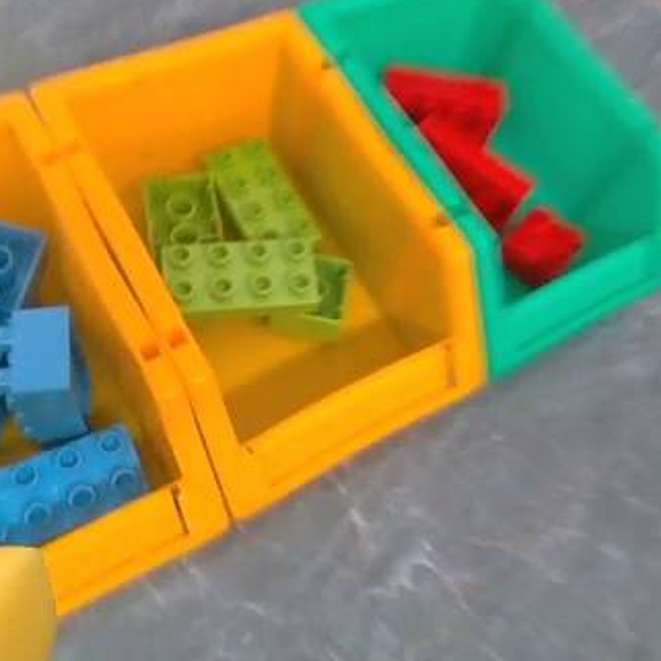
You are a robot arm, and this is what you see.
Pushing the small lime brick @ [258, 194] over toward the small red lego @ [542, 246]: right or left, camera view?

right

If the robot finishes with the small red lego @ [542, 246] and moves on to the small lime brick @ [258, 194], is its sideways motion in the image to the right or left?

left

